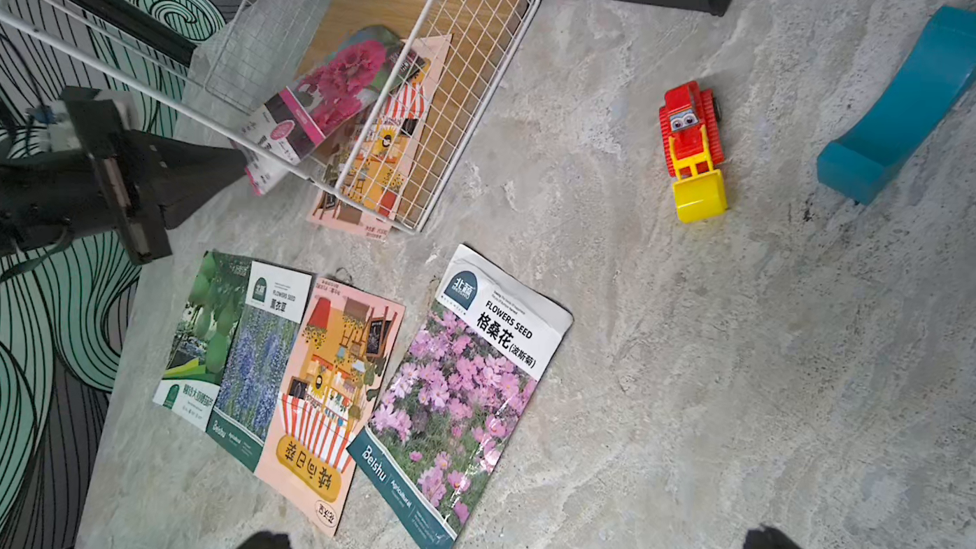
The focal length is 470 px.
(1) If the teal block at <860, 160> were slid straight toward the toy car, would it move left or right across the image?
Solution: Left
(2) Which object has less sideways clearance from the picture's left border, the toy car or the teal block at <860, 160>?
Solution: The toy car
